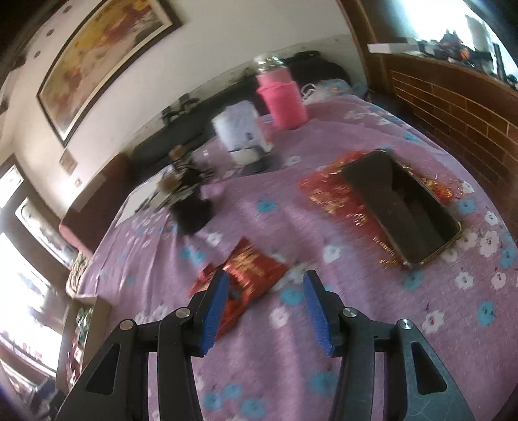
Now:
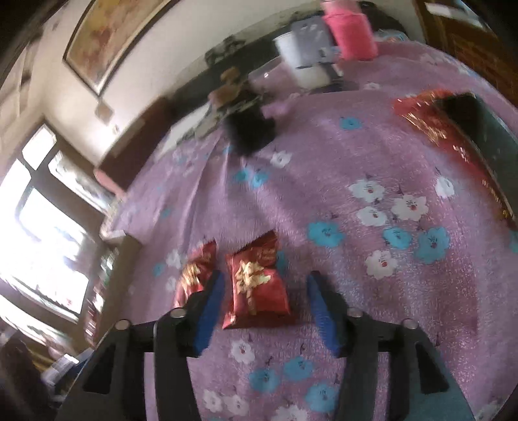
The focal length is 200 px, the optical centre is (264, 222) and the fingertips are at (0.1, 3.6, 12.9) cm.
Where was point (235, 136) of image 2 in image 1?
[180, 218]
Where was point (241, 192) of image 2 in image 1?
[187, 267]
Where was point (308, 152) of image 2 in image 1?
[234, 232]
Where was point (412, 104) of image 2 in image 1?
[320, 178]
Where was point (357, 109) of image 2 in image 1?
[273, 191]
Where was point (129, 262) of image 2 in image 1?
[103, 322]
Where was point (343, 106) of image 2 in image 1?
[263, 189]
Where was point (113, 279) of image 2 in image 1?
[89, 336]
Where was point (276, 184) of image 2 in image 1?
[210, 260]
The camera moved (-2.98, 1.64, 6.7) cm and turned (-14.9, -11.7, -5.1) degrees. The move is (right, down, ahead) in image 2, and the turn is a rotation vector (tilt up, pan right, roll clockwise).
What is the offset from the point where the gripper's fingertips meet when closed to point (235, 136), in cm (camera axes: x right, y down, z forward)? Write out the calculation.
Same point in image 1: (180, 218)
Lens distortion: too large to triangulate
Estimated depth ≈ 22.4 cm
Right of the camera ≈ -3.4 cm
Down from the camera ≈ -10.5 cm
From the fingertips = (right, down, depth) - fingertips = (-3.4, -10.5, 22.4) - (0.1, 3.6, 12.9) = (-3.5, -14.1, 9.5) cm
Between the fingers? no
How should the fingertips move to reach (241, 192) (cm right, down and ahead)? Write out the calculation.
Same point in image 1: (187, 267)
Lens distortion: too large to triangulate
Estimated depth ≈ 21.0 cm
Right of the camera = (x - centre x) × depth / focal length = (241 - 264) × 21.0 / 200 = -2.4 cm
Down from the camera = (y - centre y) × depth / focal length = (192 - 222) × 21.0 / 200 = -3.1 cm
From the fingertips = (right, down, depth) - fingertips = (-2.4, -3.1, 21.0) - (0.1, 3.6, 12.9) = (-2.5, -6.7, 8.1) cm
Between the fingers? no
